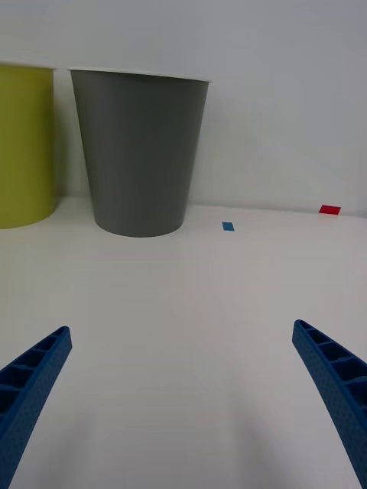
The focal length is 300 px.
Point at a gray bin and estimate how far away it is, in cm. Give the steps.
Location: (141, 153)
Opposite edges: (122, 234), (139, 73)
Apparent size = sqrt((139 - 122)^2 + (234 - 73)^2) = 162 px
True size ≈ 22.6 cm
Depth = focal length * true size / apparent size = 300 * 22.6 / 162 = 41.9 cm
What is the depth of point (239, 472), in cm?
19.0
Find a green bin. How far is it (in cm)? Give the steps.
Location: (25, 145)
Opposite edges: (28, 66), (28, 225)
Apparent size = 225 - 66 = 159 px
True size ≈ 22.7 cm
Depth = focal length * true size / apparent size = 300 * 22.7 / 159 = 42.8 cm
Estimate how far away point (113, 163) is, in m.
0.413
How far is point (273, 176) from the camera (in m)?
0.612
